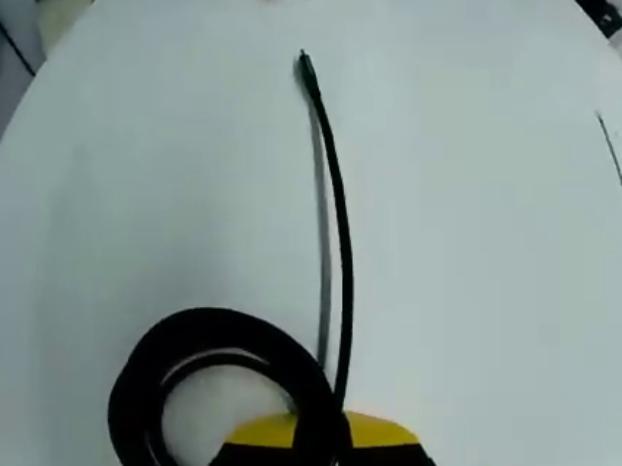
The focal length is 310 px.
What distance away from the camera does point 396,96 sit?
167mm

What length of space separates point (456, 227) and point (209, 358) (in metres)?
0.132

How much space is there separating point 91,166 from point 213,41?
0.105m

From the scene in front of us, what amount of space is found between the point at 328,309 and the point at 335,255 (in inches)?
0.92

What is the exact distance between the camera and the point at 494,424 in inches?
4.70

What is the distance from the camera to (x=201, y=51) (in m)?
0.158

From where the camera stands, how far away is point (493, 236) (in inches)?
5.91

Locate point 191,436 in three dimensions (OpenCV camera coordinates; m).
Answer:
(-0.051, 0.081, 0.099)

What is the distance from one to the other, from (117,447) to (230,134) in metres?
0.155

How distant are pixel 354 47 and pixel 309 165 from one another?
0.102 metres

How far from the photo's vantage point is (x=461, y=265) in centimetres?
14.1

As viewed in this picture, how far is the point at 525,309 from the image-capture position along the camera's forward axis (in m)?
0.141

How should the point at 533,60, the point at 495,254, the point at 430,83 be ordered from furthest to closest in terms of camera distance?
the point at 533,60 > the point at 430,83 > the point at 495,254

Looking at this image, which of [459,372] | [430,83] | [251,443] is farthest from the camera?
[430,83]

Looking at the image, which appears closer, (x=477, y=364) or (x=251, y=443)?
(x=251, y=443)

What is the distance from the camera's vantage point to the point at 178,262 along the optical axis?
0.396 feet

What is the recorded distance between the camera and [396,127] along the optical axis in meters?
0.159

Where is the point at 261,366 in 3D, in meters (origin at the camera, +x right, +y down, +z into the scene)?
(-0.019, 0.049, 0.105)

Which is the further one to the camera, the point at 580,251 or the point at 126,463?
the point at 580,251

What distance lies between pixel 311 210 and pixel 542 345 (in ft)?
0.515

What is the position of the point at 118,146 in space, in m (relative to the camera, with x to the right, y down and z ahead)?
(-0.098, -0.049, 0.132)

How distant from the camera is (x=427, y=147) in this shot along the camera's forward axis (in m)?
0.159
